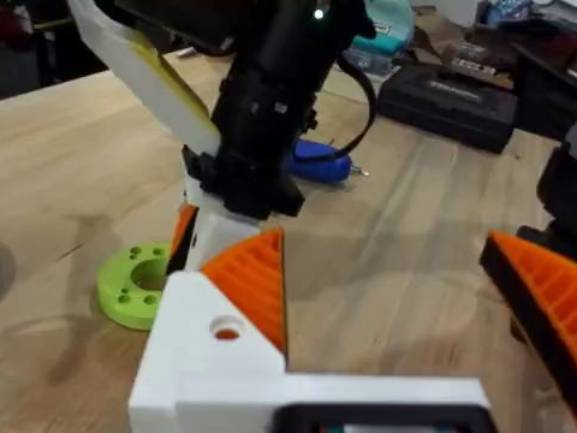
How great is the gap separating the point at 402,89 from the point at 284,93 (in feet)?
2.010

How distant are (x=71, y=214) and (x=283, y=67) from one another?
30.7 cm

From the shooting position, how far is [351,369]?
0.353 m

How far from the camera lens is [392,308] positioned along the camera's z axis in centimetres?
41.9

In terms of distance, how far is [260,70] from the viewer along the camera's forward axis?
25.8cm

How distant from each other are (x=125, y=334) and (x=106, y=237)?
0.126 m

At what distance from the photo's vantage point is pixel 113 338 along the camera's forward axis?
0.337 meters

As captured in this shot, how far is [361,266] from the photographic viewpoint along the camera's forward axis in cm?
46.1

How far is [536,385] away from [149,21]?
0.399 meters

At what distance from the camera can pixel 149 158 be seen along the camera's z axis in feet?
1.861

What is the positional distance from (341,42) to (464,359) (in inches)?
11.10

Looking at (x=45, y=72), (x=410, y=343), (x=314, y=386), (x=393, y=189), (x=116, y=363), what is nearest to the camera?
(x=314, y=386)

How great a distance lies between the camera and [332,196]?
56.3cm

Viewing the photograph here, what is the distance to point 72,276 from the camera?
0.383 meters

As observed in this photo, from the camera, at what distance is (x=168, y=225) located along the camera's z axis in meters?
0.460

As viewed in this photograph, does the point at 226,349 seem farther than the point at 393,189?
No

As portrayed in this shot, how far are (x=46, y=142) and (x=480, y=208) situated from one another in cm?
57.4

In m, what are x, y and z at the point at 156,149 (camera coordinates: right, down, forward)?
(-0.176, -0.089, 0.587)

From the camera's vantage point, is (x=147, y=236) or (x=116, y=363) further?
(x=147, y=236)

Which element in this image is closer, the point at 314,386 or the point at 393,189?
the point at 314,386

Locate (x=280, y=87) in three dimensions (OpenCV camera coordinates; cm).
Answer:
(-0.5, -7.6, 26.0)

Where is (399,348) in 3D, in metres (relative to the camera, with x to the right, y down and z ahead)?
(0.096, 0.114, 0.380)

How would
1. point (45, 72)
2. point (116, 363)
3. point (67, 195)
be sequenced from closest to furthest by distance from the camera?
point (116, 363), point (67, 195), point (45, 72)
